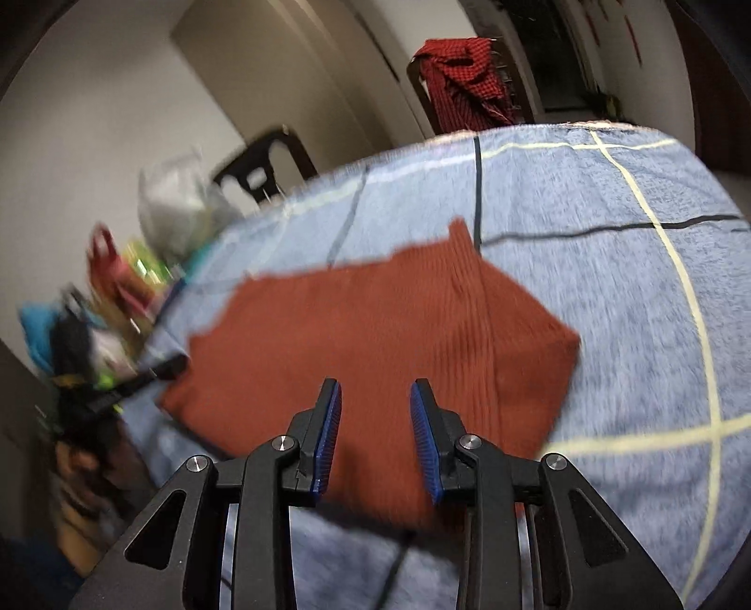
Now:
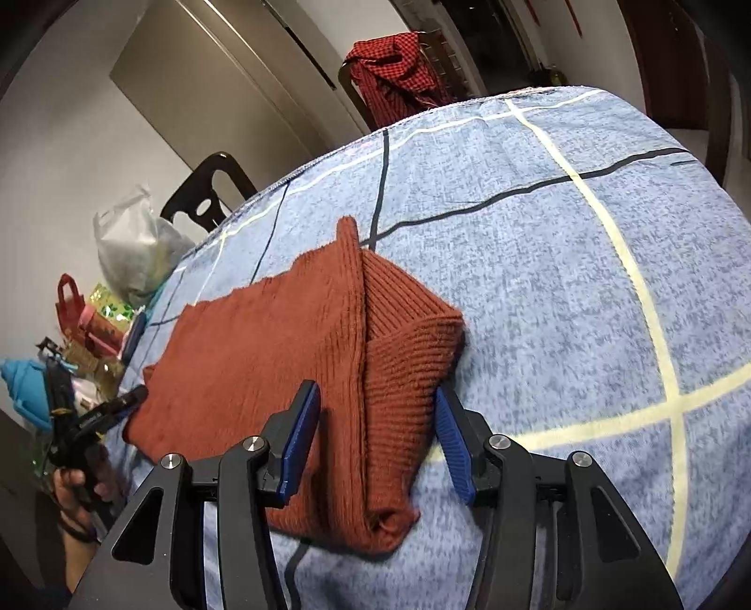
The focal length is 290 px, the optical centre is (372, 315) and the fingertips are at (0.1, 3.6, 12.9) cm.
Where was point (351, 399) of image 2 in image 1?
[489, 397]
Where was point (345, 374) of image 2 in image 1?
[479, 374]
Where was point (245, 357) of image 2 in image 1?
[333, 342]
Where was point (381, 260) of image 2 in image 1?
[494, 269]
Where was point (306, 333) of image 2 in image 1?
[419, 328]
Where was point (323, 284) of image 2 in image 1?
[437, 282]
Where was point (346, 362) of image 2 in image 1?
[479, 363]
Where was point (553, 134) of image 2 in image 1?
[638, 179]
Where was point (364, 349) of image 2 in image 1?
[493, 353]
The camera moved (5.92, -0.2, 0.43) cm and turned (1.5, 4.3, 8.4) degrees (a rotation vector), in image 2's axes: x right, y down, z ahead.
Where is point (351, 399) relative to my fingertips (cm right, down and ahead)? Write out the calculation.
Match in image 1: (489, 397)
Lens distortion: too large to triangulate
Depth: about 12.0 cm
Right of the camera = (x - centre x) * depth / focal length = (351 - 372) * 12.0 / 290 = -0.9 cm
Down from the camera = (y - centre y) * depth / focal length = (399 - 315) * 12.0 / 290 = 3.5 cm
Offset = (right, down, depth) - fingertips = (-0.9, 3.5, 12.0) - (0.1, 3.6, 12.9) = (-1.0, -0.1, -0.9) cm
Is that point where the fingertips would close? yes
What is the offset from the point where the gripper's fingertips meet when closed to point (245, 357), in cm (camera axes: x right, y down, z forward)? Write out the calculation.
Match in image 1: (333, 342)
Lens distortion: too large to triangulate
Depth: about 19.3 cm
Right of the camera: about -9.2 cm
Down from the camera: about 3.1 cm
Offset = (right, down, depth) - fingertips = (-9.2, 3.1, 19.3) - (0.1, 3.6, 12.9) = (-9.3, -0.5, 6.4) cm
Is that point where the fingertips would close? no
